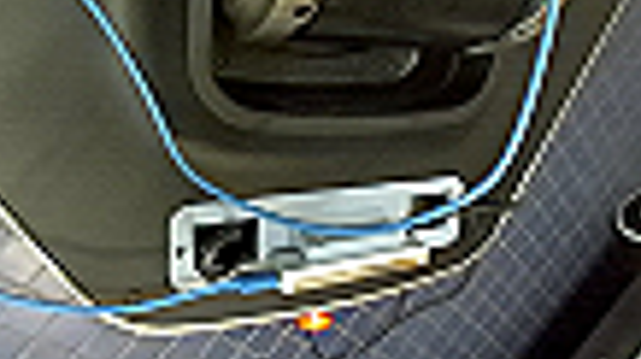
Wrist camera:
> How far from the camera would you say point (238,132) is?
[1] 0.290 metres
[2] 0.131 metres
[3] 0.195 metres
[1] 0.290 metres
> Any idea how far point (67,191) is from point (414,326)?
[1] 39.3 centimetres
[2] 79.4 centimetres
[2] 79.4 centimetres
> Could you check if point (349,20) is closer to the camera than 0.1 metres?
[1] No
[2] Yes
[1] No
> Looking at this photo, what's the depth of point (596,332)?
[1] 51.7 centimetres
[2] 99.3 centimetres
[2] 99.3 centimetres
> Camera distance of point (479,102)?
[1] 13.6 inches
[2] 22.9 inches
[1] 13.6 inches
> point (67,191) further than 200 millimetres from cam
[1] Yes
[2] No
[1] Yes
